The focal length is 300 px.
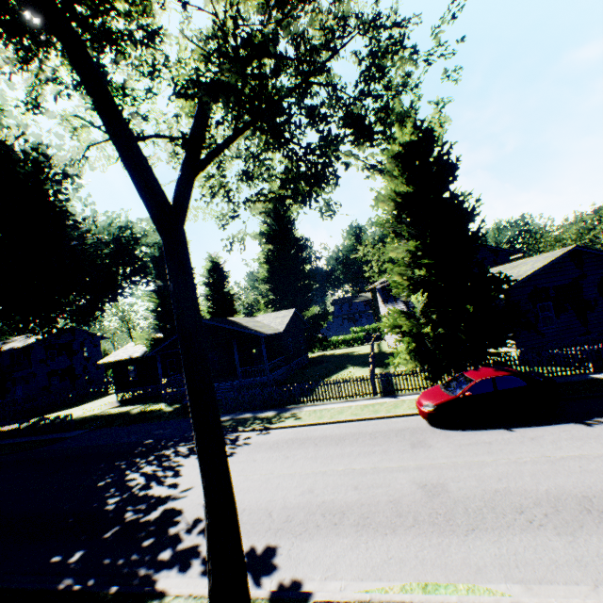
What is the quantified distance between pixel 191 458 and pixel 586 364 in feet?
62.3

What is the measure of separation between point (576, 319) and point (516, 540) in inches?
744

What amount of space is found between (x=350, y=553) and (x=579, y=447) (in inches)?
286

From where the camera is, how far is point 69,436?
19859 millimetres

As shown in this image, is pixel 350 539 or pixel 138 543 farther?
pixel 138 543

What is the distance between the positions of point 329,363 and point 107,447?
22.3 m

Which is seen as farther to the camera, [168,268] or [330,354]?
[330,354]

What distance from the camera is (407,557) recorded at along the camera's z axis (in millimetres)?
5742

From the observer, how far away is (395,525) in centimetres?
664

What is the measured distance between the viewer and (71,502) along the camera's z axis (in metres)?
10.5

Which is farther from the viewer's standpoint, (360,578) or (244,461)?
(244,461)

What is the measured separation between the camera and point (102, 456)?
14.8 meters

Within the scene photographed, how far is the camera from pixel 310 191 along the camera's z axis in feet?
18.4

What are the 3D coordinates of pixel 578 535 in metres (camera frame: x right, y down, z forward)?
(5.10, 4.32, 5.56)

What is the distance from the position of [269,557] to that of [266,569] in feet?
1.01

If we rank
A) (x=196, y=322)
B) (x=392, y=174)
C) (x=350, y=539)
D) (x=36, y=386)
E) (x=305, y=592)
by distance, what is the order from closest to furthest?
(x=196, y=322)
(x=305, y=592)
(x=350, y=539)
(x=392, y=174)
(x=36, y=386)

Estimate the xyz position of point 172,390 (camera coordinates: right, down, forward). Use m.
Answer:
(-11.20, 7.76, 26.27)

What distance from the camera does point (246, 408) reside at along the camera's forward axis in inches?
738

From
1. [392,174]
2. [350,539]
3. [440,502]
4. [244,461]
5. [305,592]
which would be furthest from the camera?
[392,174]

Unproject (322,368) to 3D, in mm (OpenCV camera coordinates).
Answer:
(2158, 6857, 30688)

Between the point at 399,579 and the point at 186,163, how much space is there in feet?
26.7

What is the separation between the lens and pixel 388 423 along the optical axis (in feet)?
41.8

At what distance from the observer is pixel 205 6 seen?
6918 mm
